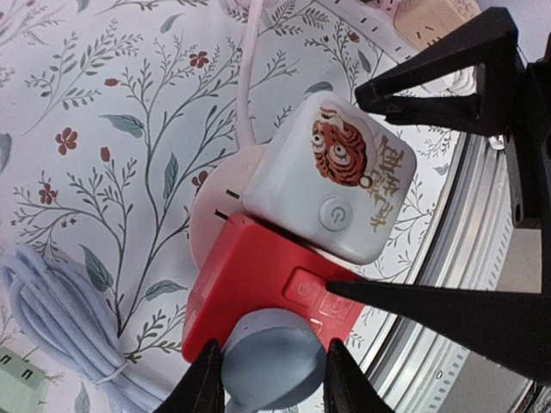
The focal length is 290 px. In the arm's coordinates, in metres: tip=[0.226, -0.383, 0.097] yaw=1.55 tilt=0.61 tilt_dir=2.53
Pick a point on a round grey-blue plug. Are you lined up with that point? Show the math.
Round grey-blue plug: at (274, 354)
Spot straight below the gripper: (273, 354)
Error right in the image ≈ -0.004 m
Error up in the image ≈ 0.006 m
Image right, in the arm's axes = (cos(yaw), sin(yaw)) = (cos(1.55), sin(1.55)) = (0.021, 1.000)
Image up, in the arm's axes = (-sin(yaw), cos(yaw)) = (-1.000, 0.021)
Move = error right · image right + error up · image up = -0.004 · (0.021, 1.000) + 0.006 · (-1.000, 0.021) = (-0.006, -0.004) m
Goal = tip + move = (0.226, -0.383) + (-0.006, -0.004) = (0.220, -0.387) m
Distance to move = √((-0.006)² + (-0.004)²) = 0.007 m
Lined up (within 0.02 m)? 0.007 < 0.02, so yes
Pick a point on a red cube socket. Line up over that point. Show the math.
Red cube socket: at (255, 270)
Spot straight below the gripper: (273, 354)
Error right in the image ≈ -0.005 m
Error up in the image ≈ 0.030 m
Image right, in the arm's axes = (cos(yaw), sin(yaw)) = (cos(1.55), sin(1.55)) = (0.021, 1.000)
Image up, in the arm's axes = (-sin(yaw), cos(yaw)) = (-1.000, 0.021)
Move = error right · image right + error up · image up = -0.005 · (0.021, 1.000) + 0.030 · (-1.000, 0.021) = (-0.030, -0.004) m
Goal = tip + move = (0.226, -0.383) + (-0.030, -0.004) = (0.196, -0.387) m
Distance to move = √((-0.030)² + (-0.004)²) = 0.030 m
Lined up before moving (within 0.02 m)? 0.030 ≥ 0.02, so no
